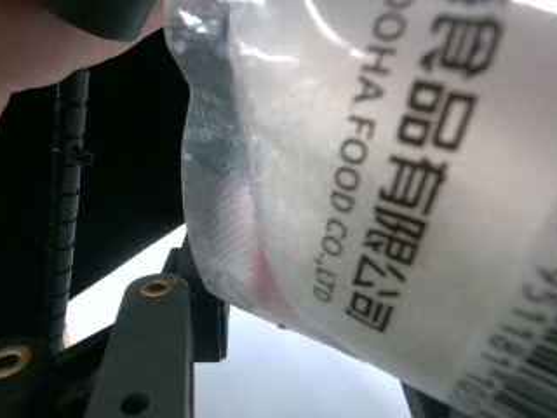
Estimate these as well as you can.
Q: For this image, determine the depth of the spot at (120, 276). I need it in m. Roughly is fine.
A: Close to 0.38 metres.
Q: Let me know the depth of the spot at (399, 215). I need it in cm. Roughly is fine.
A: Depth: 5 centimetres.
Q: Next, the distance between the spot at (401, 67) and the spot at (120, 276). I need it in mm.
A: 388 millimetres or so.
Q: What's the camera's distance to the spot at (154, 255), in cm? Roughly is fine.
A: I'd say 39 centimetres.
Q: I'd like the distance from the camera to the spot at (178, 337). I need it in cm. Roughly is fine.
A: It's about 7 centimetres away.
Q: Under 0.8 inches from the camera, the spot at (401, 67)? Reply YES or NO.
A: NO.
